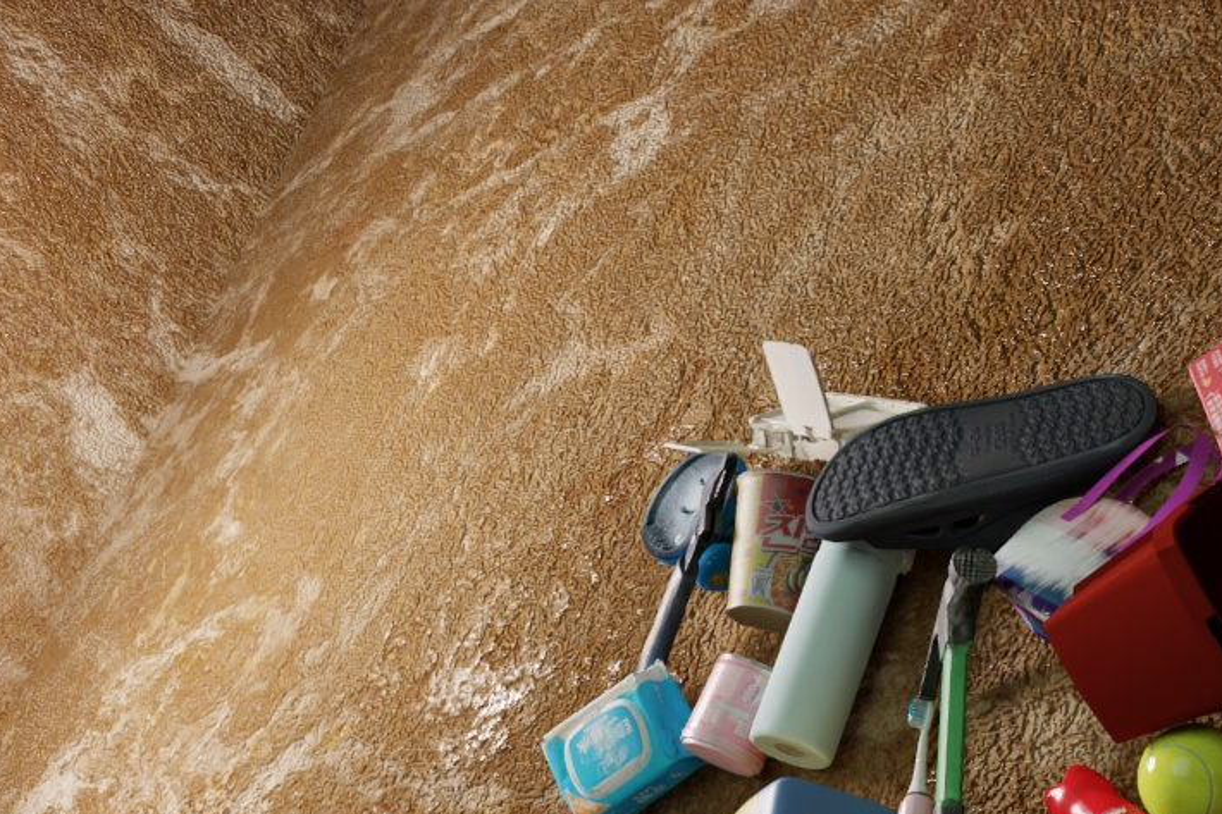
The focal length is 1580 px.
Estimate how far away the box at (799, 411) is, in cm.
127.4
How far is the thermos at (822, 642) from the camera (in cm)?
119.6
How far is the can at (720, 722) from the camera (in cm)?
122.1
